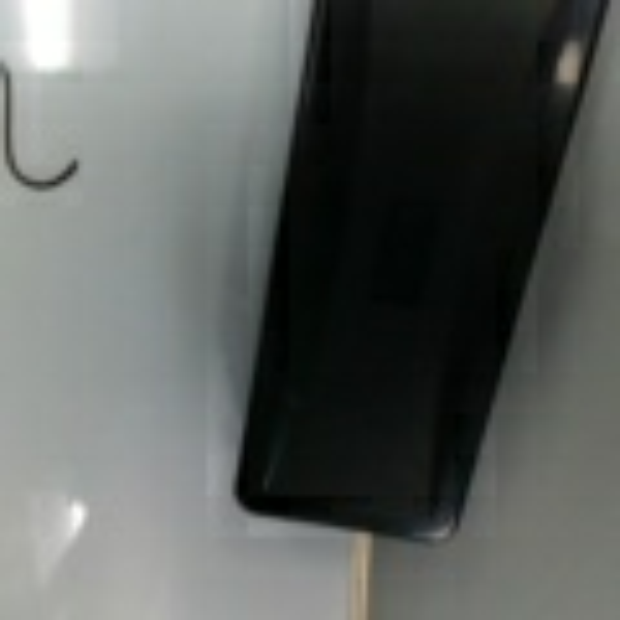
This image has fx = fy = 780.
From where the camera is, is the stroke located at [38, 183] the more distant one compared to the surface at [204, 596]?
No.
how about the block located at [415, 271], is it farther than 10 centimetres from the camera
Yes.
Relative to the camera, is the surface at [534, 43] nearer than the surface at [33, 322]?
Yes.
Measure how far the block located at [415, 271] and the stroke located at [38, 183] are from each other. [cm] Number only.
8.9
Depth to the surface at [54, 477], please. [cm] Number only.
20.2
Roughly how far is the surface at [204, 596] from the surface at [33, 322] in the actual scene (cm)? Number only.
8.6
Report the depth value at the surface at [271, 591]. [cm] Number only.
21.2
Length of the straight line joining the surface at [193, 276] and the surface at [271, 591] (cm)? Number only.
9.0
